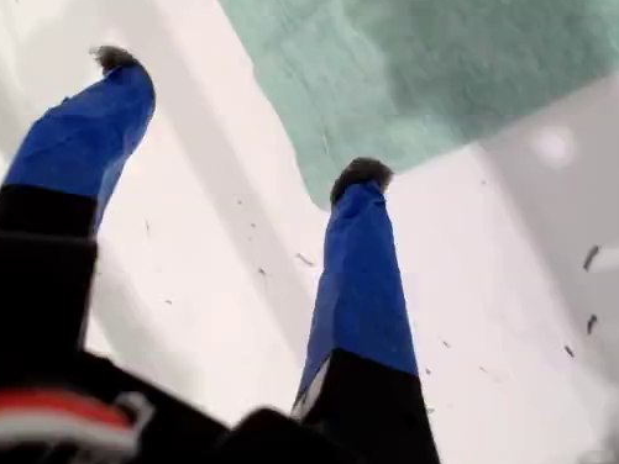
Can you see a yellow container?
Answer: no
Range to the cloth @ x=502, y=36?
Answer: about 8.4 inches
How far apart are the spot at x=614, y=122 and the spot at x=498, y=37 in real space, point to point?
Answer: about 2.0 inches
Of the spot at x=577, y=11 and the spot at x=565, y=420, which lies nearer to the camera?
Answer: the spot at x=577, y=11
